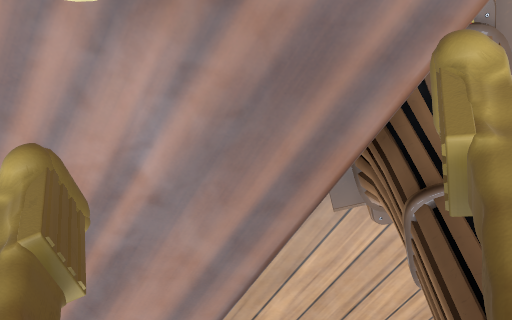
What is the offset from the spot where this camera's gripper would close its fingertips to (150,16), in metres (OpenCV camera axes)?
(-0.059, -0.077, 0.154)

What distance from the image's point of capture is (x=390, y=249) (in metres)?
1.52

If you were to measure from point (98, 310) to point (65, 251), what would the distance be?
1.198 ft

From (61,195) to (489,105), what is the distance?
10.4 cm

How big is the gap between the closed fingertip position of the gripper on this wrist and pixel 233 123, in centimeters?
19.9

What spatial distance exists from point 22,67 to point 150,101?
0.08 meters

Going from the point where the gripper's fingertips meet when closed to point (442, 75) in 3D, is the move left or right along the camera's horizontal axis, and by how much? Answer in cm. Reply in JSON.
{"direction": "right", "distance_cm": 4.6}

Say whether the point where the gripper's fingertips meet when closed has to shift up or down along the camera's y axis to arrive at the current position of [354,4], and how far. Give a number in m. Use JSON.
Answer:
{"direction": "up", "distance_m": 0.084}

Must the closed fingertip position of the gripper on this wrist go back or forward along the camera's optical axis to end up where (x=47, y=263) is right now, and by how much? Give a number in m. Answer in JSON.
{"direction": "back", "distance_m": 0.027}

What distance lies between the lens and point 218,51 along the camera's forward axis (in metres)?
0.30

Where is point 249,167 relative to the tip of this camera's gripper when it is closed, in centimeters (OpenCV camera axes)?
(-0.1, 1.3, 22.0)

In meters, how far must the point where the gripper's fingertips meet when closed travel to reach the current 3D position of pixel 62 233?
0.05

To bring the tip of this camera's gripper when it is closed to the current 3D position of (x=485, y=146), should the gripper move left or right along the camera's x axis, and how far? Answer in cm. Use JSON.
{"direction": "right", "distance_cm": 4.6}

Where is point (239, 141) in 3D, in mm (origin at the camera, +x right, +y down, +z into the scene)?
(-12, -13, 342)

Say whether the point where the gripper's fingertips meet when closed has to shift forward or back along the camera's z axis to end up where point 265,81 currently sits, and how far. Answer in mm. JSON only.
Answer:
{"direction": "forward", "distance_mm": 181}

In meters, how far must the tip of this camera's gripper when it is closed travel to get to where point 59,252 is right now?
0.06

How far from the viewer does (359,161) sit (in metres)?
1.02

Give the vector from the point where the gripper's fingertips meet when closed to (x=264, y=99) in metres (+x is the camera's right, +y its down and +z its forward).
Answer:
(0.009, -0.033, 0.188)

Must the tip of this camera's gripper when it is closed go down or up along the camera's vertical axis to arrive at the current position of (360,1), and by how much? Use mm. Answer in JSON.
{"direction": "up", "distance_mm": 86}

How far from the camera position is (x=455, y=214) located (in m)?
0.10
